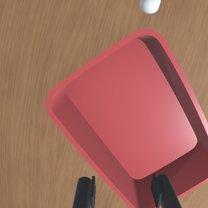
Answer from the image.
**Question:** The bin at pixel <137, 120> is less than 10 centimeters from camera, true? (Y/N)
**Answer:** N.

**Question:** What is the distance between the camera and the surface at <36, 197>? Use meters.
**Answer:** 0.33 meters.

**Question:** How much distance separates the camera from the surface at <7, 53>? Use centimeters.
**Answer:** 26 centimeters.

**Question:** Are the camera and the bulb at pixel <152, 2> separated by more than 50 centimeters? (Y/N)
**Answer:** N.

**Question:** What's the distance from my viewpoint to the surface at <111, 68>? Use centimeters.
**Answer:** 26 centimeters.

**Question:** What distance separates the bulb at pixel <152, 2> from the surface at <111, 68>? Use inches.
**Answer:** 4 inches.

